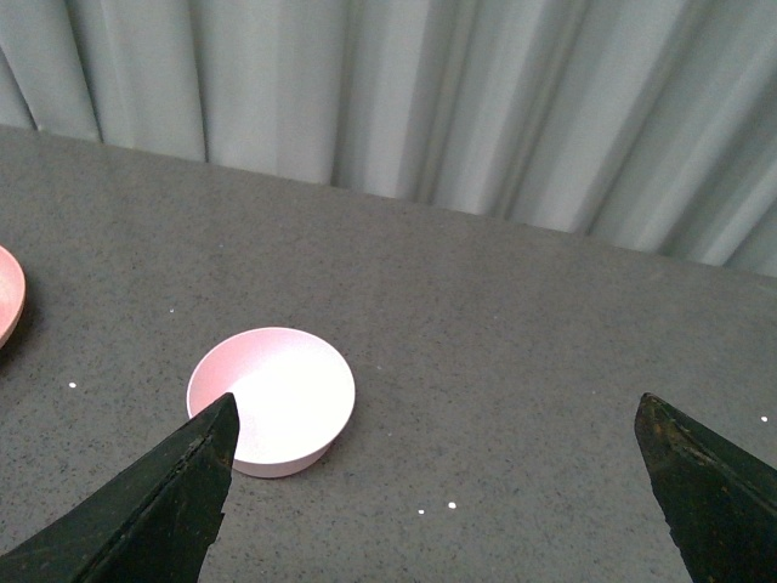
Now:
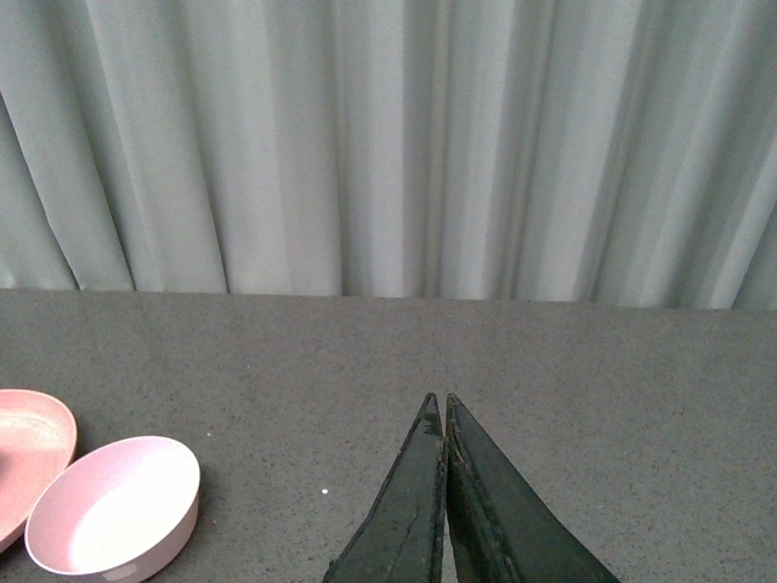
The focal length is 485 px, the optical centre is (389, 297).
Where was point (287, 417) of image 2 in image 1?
[257, 304]
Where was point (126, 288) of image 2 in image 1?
[92, 138]
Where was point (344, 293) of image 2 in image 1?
[333, 183]
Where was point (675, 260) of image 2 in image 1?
[682, 207]
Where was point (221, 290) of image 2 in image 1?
[199, 159]
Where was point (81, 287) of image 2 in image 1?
[39, 128]
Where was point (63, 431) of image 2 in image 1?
[11, 285]
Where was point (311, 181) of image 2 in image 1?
[314, 48]
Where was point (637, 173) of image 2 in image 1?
[671, 105]
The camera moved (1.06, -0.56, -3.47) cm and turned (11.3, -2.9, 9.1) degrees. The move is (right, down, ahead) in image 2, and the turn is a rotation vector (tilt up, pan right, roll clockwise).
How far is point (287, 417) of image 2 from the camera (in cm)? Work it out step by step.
Same point in image 1: (257, 304)
Lens distortion: small
Without the rotation = (257, 304) rotated by (-11.3, 2.9, -9.1) degrees = (290, 420)
Disparity in x = 290 - 287 = 3 px, too small to triangulate
Depth ~ 51.1 cm
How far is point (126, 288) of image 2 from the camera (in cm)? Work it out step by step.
Same point in image 1: (92, 138)
Lens distortion: small
Without the rotation = (92, 138) rotated by (-11.3, 2.9, -9.1) degrees = (121, 285)
Disparity in x = 121 - 126 = -5 px, too small to triangulate
Depth ~ 73.7 cm
